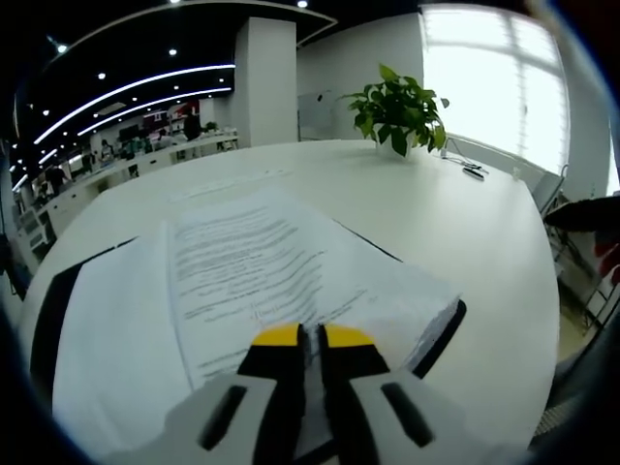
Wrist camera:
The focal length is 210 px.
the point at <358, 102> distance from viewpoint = 0.664 m
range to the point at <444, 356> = 0.099 m
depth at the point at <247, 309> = 0.130 m
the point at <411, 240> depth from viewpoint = 0.222 m
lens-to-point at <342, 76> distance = 2.429 m
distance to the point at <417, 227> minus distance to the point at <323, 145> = -0.675 m
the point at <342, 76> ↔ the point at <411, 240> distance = 3.285 m
